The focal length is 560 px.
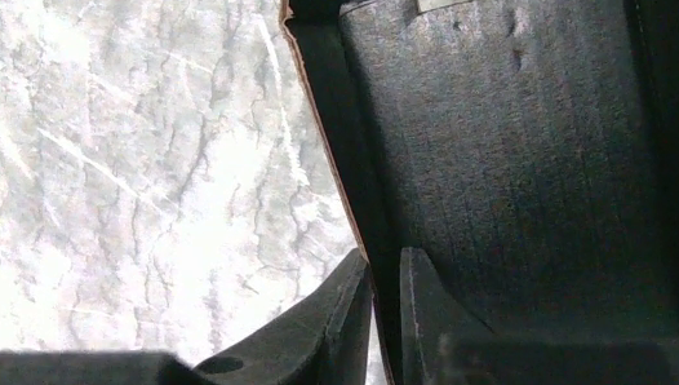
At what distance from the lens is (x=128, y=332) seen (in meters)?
0.186

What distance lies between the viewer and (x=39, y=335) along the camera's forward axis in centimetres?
19.1

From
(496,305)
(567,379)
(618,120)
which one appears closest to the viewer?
(567,379)

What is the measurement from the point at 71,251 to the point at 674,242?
0.172 m

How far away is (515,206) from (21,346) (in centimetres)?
16.3

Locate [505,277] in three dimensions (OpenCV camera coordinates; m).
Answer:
(0.046, 0.023, 0.149)

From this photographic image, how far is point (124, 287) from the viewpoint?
181mm

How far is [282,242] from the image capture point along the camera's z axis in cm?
16.9

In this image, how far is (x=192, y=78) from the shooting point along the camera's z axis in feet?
0.516

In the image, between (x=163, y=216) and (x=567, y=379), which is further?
(x=163, y=216)

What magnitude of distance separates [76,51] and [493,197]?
0.389 feet

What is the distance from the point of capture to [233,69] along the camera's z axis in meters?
0.155

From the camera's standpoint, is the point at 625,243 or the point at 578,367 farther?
the point at 625,243

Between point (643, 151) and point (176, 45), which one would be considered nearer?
point (643, 151)

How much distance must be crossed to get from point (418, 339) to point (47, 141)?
0.132m

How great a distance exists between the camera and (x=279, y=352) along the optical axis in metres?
0.081

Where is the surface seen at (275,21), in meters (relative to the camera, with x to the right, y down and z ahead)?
(-0.016, -0.045, 0.149)

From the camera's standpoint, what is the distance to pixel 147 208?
171 mm

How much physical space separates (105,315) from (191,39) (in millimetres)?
92

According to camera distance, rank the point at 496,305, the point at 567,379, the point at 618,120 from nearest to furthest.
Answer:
the point at 567,379 → the point at 618,120 → the point at 496,305

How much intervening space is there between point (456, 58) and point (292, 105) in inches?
1.82

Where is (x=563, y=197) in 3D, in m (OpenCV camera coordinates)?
(0.058, 0.001, 0.139)

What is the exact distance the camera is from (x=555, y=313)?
14.9cm
